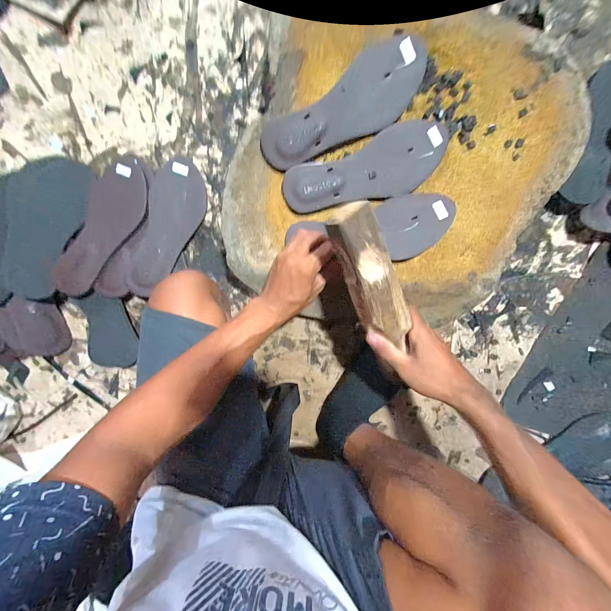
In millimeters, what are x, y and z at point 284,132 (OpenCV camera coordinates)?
(-29, -244, 388)

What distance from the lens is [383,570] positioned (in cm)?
21.0

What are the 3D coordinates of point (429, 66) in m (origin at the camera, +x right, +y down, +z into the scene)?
(0.172, -0.330, 0.380)

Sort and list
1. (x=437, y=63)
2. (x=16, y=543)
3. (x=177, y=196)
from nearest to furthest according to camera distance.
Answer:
(x=16, y=543)
(x=437, y=63)
(x=177, y=196)

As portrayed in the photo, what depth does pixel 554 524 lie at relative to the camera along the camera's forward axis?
245mm

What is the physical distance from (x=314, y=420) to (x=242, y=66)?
64.4cm

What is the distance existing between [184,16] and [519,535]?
2.523 ft

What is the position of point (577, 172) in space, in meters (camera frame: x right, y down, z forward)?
(0.449, -0.218, 0.452)

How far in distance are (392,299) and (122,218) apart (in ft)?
1.498

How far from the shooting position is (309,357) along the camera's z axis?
1.726ft

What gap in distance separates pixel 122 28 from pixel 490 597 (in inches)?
32.37

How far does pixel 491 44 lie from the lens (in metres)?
0.356

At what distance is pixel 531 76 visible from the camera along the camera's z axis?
36.9 cm

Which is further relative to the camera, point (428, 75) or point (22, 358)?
point (22, 358)

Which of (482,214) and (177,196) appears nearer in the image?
(482,214)

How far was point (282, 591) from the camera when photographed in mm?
193

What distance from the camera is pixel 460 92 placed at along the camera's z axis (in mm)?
383

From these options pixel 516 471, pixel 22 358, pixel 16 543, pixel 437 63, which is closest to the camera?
pixel 16 543

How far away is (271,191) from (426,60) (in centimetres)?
26.7

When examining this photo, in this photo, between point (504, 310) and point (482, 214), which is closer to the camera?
point (482, 214)

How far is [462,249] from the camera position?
1.378ft

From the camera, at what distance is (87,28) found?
0.461 metres

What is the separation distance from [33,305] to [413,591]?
26.60 inches
